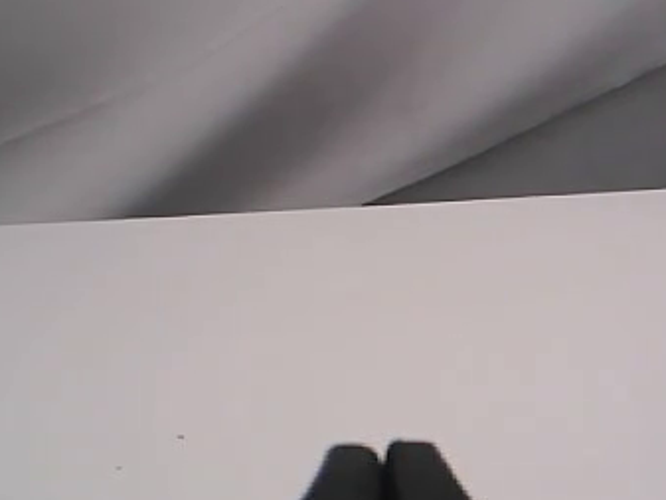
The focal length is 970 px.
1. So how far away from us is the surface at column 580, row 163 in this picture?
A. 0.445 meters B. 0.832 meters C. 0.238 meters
B
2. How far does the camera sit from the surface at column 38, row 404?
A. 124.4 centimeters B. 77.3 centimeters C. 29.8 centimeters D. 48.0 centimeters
D
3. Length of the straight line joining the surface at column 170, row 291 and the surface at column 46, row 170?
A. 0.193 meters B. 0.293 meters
B
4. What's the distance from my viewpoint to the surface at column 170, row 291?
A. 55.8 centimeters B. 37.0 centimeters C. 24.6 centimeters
A
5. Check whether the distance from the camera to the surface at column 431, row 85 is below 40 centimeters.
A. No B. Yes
A
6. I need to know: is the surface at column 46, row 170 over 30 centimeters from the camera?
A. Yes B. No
A
